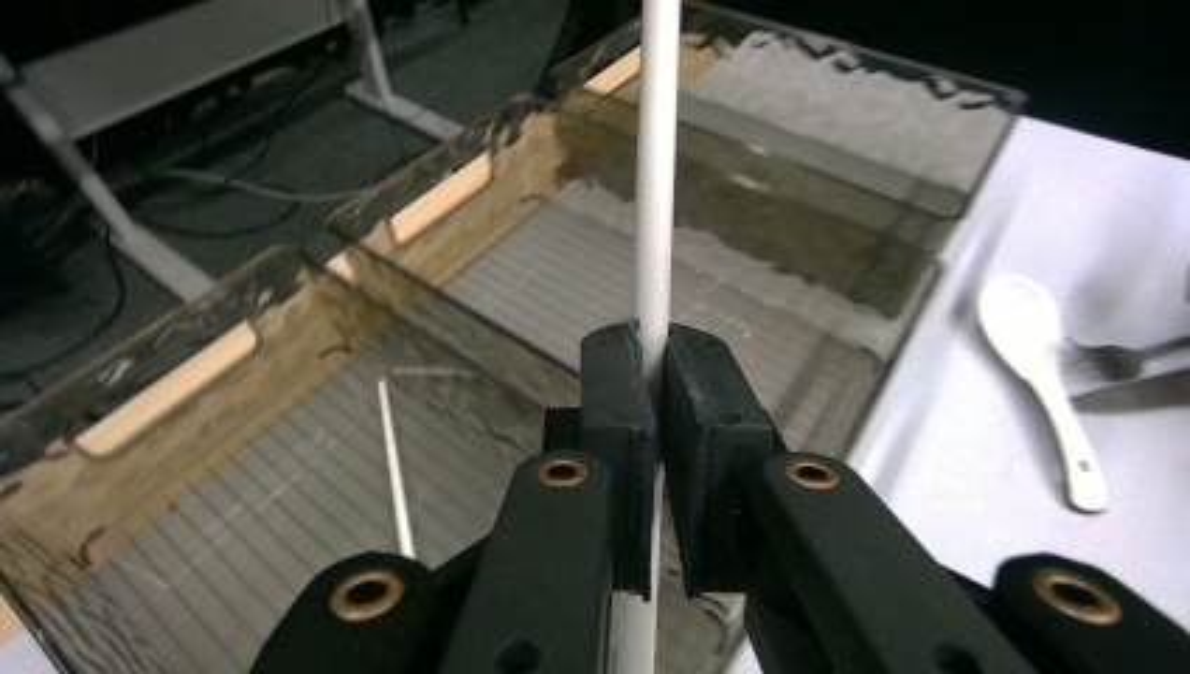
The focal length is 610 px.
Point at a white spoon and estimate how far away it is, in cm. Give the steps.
Position in the image: (1017, 313)
Edge pixels: (1000, 279), (1108, 495)
Span in the image = sqrt((1108 - 1000)^2 + (495 - 279)^2) = 241 px
Physical span ≈ 12.5 cm
Distance = focal length * physical span / span in the image = 610 * 12.5 / 241 = 31.6 cm
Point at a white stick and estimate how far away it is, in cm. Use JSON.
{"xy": [383, 386], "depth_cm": 32.6}
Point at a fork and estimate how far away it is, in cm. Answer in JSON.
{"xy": [1118, 360], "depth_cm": 33.5}
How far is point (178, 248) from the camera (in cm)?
138.0
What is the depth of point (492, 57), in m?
1.913
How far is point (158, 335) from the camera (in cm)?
25.7
